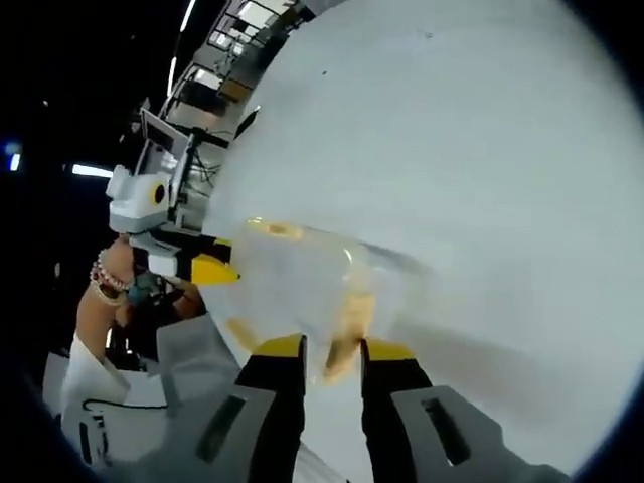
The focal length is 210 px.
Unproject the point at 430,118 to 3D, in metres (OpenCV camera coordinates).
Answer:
(0.099, -0.125, 0.167)

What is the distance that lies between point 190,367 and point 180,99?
543.2cm

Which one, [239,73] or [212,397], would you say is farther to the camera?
[239,73]

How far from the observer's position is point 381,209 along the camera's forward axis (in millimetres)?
193

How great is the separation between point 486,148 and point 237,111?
526.5 centimetres

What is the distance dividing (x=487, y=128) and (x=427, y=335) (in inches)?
7.22

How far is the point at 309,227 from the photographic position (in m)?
0.256

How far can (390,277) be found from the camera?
0.576 ft

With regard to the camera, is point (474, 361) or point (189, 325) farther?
point (189, 325)

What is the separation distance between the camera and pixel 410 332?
0.154 meters

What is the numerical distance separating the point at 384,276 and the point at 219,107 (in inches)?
211.38

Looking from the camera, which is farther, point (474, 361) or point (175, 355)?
point (175, 355)

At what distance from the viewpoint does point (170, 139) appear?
23.17 inches

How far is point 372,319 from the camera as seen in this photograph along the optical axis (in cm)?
18.0

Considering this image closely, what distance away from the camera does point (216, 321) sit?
1.454 feet

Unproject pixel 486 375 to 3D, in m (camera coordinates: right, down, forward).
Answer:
(0.115, 0.097, 0.102)

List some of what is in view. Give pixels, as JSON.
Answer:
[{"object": "yellow latch", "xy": [344, 327]}, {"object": "container", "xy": [297, 277]}, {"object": "bead bracelet", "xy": [103, 284]}]

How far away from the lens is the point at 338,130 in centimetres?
25.3
